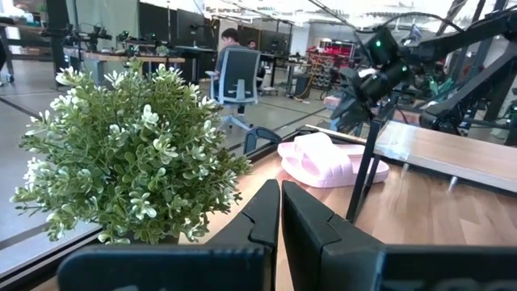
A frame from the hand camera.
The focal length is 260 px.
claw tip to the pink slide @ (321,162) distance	45 centimeters
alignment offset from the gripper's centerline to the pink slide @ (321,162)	right by 12 centimeters; down by 16 centimeters
